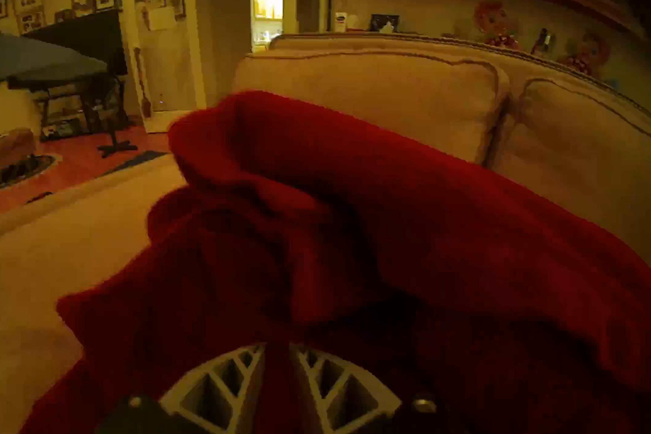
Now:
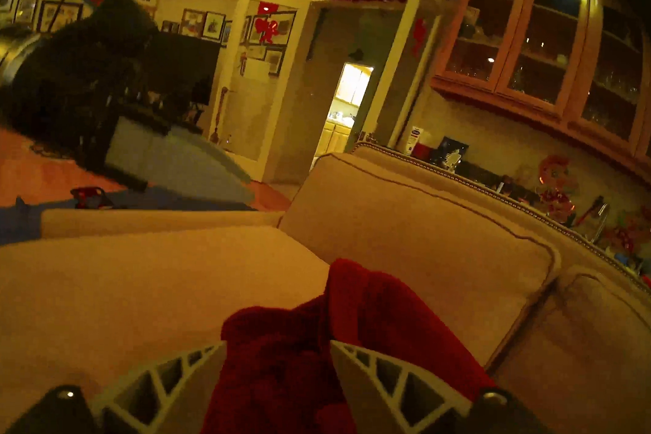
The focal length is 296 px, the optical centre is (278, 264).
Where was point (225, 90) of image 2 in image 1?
[137, 50]
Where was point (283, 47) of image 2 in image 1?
out of view
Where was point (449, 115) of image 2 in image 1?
out of view
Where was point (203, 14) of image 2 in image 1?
out of view
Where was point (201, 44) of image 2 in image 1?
[98, 16]
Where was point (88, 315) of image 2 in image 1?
[33, 282]
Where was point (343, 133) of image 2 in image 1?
hidden
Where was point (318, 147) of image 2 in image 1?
hidden
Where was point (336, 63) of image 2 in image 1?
out of view
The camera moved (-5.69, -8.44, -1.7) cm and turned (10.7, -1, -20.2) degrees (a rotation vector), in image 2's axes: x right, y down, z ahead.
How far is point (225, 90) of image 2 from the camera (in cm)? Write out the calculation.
Same point in image 1: (137, 50)
Lens distortion: too large to triangulate
Depth by eye ≈ 335.1 cm
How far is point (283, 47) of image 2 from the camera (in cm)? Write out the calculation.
Same point in image 1: out of view, so can't triangulate
Depth by eye ≈ 299.8 cm
